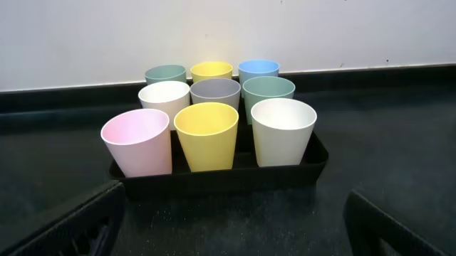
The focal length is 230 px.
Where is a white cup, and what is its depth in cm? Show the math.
Position in the image: (283, 116)
Endpoints: (283, 98), (286, 164)
Apparent span = √((286 - 283)² + (164 - 98)²) = 66 px
True span ≈ 8.2 cm
Distance from the camera = focal length · true span / apparent span = 230 · 8.2 / 66 = 28.6 cm
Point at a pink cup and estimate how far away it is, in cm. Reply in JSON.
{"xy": [135, 132], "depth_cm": 28.6}
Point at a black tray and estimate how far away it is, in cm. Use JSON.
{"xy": [247, 178], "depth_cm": 26.6}
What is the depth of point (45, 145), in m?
0.387
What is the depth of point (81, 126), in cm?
43.2
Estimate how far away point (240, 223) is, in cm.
24.8
